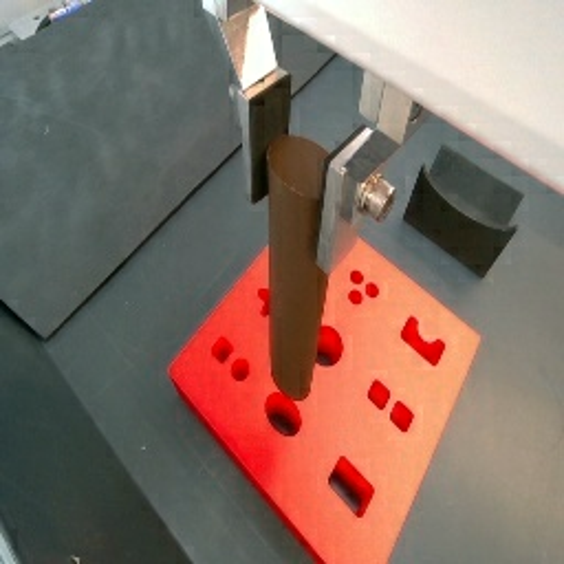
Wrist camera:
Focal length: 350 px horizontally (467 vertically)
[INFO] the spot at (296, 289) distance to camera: 17.6 cm.
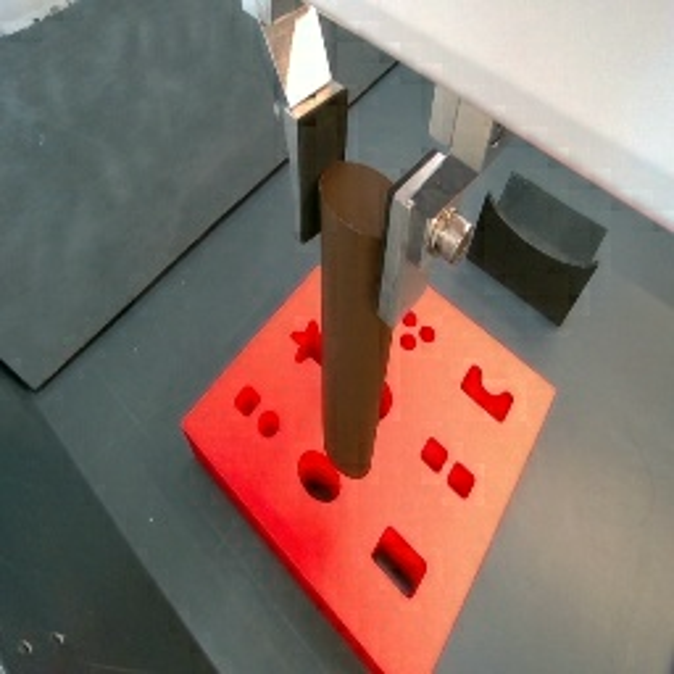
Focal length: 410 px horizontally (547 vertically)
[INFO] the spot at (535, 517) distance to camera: 35.7 cm.
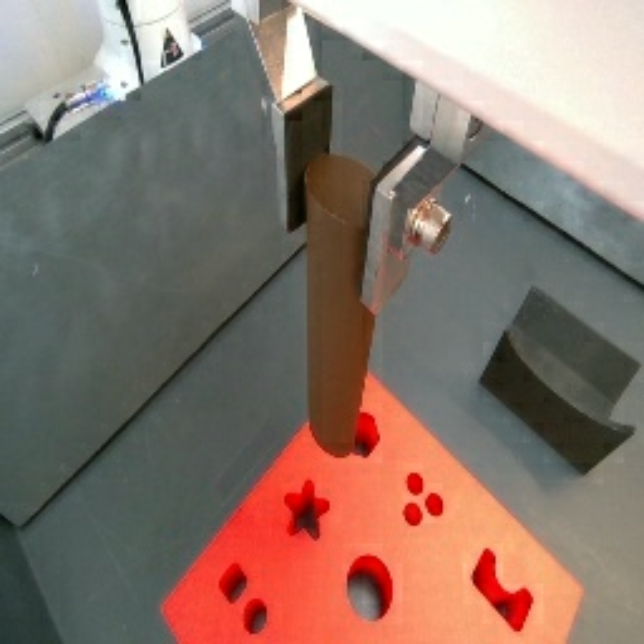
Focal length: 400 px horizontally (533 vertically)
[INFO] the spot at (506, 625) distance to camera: 28.6 cm.
